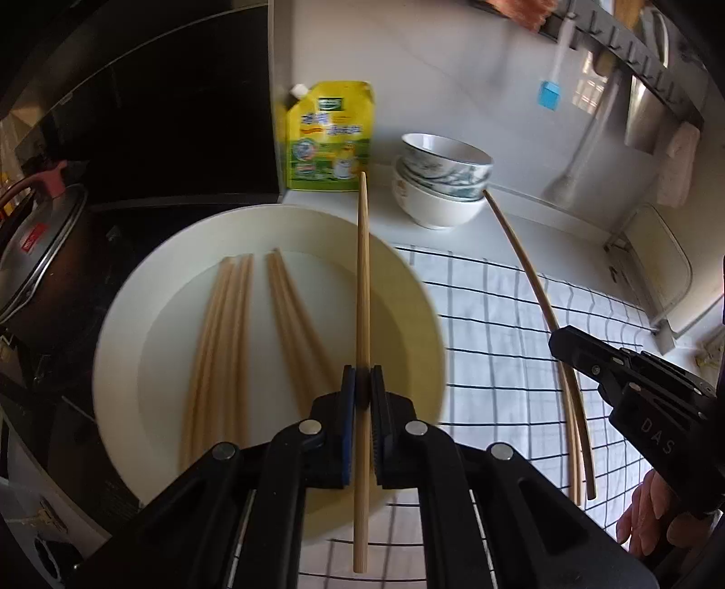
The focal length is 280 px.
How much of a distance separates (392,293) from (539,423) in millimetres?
216

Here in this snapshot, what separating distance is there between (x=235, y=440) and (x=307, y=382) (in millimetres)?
79

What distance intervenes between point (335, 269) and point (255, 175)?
8.27 inches

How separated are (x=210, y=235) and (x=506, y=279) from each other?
0.352 m

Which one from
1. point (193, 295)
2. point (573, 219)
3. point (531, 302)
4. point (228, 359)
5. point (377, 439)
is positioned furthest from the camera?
point (573, 219)

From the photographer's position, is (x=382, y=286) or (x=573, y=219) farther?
(x=573, y=219)

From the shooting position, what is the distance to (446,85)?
11.34 inches

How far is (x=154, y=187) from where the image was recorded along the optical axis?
1.185ft

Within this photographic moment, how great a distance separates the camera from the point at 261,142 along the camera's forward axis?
31.0 cm

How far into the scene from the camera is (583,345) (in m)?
0.119

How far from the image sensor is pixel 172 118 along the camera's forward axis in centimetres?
26.1

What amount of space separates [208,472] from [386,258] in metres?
0.218

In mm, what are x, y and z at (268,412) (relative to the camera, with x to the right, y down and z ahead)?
(-76, 88, 204)

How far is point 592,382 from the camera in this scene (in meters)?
0.263

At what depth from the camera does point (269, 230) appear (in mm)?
276

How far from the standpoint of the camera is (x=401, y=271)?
234mm

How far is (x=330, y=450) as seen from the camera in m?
0.071

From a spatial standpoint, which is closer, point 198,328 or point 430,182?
point 198,328

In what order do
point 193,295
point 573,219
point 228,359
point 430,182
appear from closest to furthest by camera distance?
1. point 228,359
2. point 193,295
3. point 430,182
4. point 573,219

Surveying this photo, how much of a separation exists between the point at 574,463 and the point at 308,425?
31.8 cm

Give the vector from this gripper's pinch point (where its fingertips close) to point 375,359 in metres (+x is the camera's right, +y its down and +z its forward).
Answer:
(0.012, 0.014, 0.110)

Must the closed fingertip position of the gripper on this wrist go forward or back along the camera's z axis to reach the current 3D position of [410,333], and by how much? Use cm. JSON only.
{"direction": "forward", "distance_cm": 11.1}

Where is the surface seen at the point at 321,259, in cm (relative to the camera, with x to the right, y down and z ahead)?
(-4.3, -4.8, 29.4)

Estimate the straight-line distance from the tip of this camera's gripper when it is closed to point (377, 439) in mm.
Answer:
56

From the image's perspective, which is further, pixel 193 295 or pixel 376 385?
pixel 193 295

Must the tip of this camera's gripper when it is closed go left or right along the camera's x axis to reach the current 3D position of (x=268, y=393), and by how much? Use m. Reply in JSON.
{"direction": "left", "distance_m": 0.077}

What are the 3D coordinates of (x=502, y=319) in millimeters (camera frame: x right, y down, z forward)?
(169, 18, 304)
